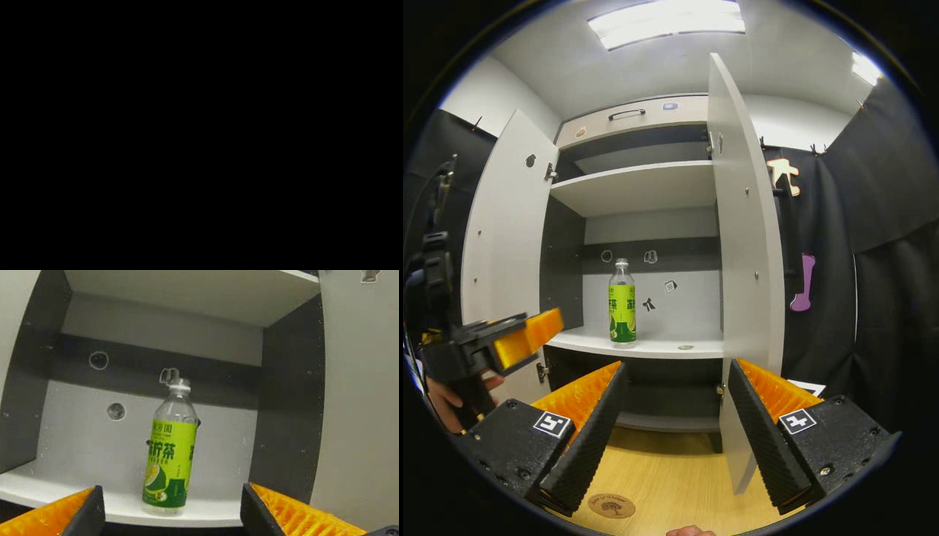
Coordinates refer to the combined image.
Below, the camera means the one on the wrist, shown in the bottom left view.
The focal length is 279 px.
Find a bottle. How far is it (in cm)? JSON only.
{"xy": [170, 448], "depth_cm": 33.2}
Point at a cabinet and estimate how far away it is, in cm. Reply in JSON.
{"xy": [185, 273], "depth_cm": 47.7}
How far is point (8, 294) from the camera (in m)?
0.264
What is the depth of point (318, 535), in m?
0.083
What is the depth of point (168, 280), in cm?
50.3
